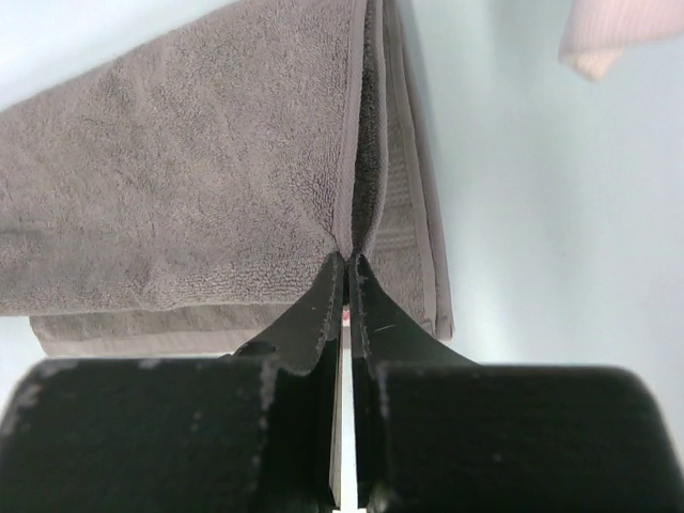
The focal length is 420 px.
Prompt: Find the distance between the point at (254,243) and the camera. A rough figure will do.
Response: Depth: 0.23 m.

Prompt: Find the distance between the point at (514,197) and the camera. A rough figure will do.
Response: Depth: 0.23 m.

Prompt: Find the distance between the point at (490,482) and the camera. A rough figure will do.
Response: Depth: 0.03 m.

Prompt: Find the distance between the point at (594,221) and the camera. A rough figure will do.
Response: Depth: 0.22 m.

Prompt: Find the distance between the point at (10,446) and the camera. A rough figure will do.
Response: Depth: 0.03 m.

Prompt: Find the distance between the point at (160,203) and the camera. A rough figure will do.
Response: Depth: 0.27 m.

